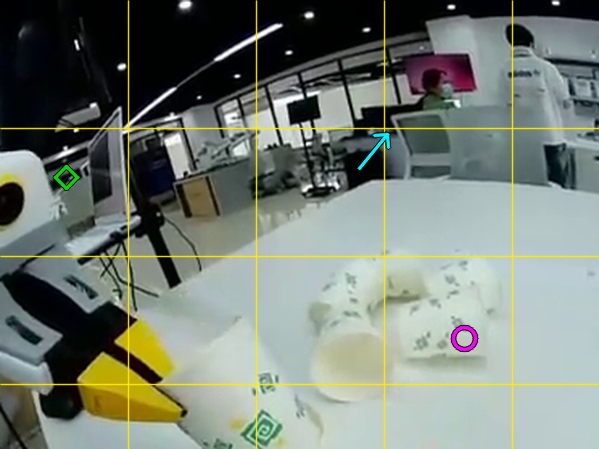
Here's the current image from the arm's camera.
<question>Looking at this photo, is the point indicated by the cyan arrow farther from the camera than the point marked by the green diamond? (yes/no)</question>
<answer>No.</answer>
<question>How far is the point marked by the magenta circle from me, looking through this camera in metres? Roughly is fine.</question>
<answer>0.3 metres.</answer>
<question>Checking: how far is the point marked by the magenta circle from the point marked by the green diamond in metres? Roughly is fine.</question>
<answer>6.7 metres.</answer>
